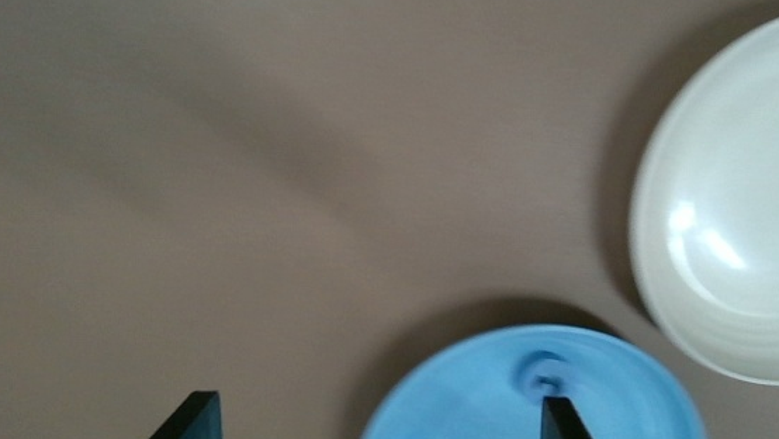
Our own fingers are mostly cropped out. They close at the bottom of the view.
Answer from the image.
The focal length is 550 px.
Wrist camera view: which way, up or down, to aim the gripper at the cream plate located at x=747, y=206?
up

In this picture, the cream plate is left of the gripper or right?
right

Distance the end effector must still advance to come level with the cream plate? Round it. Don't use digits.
fourteen centimetres

